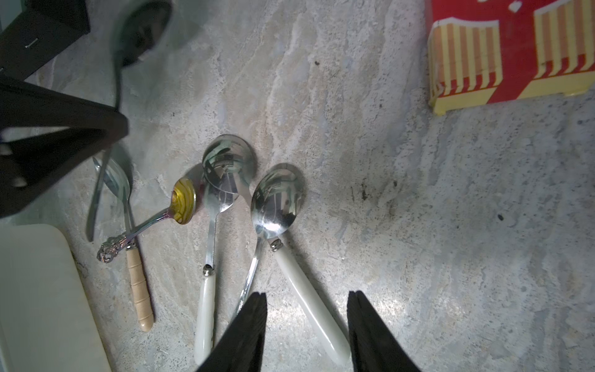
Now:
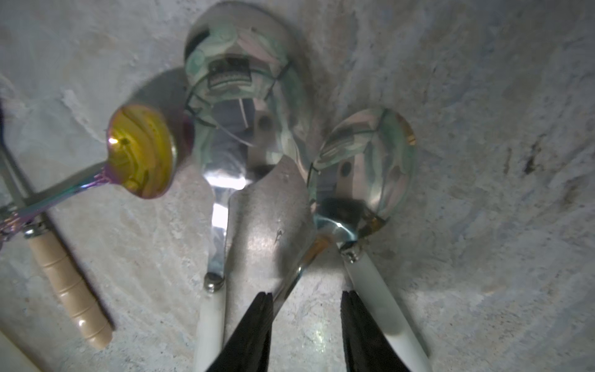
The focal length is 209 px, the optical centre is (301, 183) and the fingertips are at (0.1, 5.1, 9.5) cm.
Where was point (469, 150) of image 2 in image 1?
[331, 189]
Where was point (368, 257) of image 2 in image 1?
[291, 255]
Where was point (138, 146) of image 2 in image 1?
[182, 196]
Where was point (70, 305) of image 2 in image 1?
[135, 294]
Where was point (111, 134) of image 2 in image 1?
[173, 192]
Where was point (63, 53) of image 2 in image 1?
[161, 159]
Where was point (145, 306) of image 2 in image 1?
[174, 300]
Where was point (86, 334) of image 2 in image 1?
[140, 317]
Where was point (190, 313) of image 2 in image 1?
[198, 305]
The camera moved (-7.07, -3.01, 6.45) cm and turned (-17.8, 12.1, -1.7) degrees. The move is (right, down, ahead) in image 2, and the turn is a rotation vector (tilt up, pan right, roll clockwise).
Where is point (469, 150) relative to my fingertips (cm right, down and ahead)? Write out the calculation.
Match in image 1: (331, 189)
Lens distortion: small
With the camera's turn undone = (331, 189) rotated by (17.8, -12.1, 1.7) degrees = (287, 123)
Disparity in x = 287 - 469 = -182 px
Pixels from centre = 287 - 301 = -14 px
Depth = (focal length × move right - pixels from centre × move ahead) / disparity = (209 × (-7.07) - (-14) × 6.45) / (-182) = (-1477.63 - (-90.3)) / (-182) = -1387.33 / (-182) = 7.6 cm
Right of the camera = (x - centre x) × depth / focal length = (469 - 301) × 7.6 / 209 = 6.1 cm
Down from the camera = (y - centre y) × depth / focal length = (150 - 183) × 7.6 / 209 = -1.2 cm
Offset = (right, down, depth) - fingertips = (6.1, -1.2, 7.6) - (0.1, 5.1, 9.5) = (6.0, -6.3, -1.9) cm
Between the fingers? no
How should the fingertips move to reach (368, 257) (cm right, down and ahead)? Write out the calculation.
Match in image 1: (291, 255)
Lens distortion: small
With the camera's turn undone = (291, 255) rotated by (17.8, -12.1, 1.7) degrees = (246, 187)
Disparity in x = 246 - 368 = -122 px
Pixels from centre = 246 - 301 = -55 px
Depth = (focal length × move right - pixels from centre × move ahead) / disparity = (209 × (-7.07) - (-55) × 6.45) / (-122) = (-1477.63 - (-354.75)) / (-122) = -1122.88 / (-122) = 9.2 cm
Right of the camera ≈ 2.9 cm
Down from the camera ≈ 3.0 cm
Offset = (right, down, depth) - fingertips = (2.9, 3.0, 9.2) - (0.1, 5.1, 9.5) = (2.8, -2.1, -0.3) cm
Between the fingers? no
